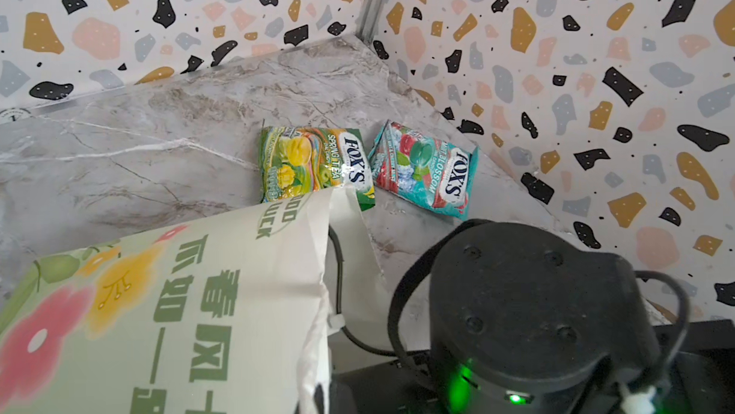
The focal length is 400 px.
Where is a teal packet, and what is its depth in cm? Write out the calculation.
Location: (424, 169)
Opposite edges: (372, 154), (471, 184)
Apparent size = √((471 - 372)² + (184 - 154)²) = 103 px
Real size ≈ 14.2 cm
Depth = focal length × real size / apparent size = 400 × 14.2 / 103 = 55.1 cm
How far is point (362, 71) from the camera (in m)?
0.73
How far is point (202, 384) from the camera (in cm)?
14.9
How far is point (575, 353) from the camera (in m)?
0.12
